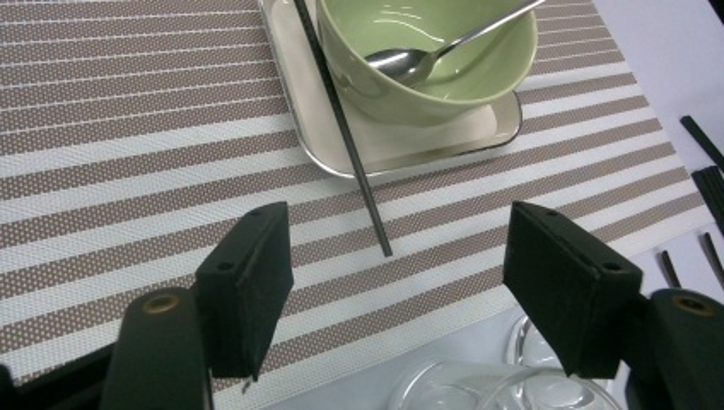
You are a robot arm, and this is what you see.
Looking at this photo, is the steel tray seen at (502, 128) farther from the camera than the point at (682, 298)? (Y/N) Y.
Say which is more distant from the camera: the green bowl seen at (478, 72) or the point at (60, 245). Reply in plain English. The green bowl seen at (478, 72) is more distant.
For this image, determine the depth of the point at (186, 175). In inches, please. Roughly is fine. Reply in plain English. 8 in, roughly.
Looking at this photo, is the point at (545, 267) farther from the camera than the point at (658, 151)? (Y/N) N.
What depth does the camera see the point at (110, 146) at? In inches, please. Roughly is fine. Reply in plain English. Estimated at 8 in.
